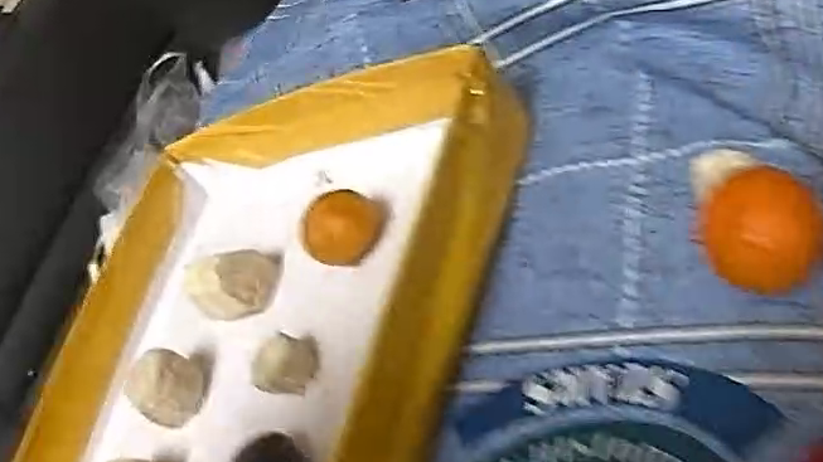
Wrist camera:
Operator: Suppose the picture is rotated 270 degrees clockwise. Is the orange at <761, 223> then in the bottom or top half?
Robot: top
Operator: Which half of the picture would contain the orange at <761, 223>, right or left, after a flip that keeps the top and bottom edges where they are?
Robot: left
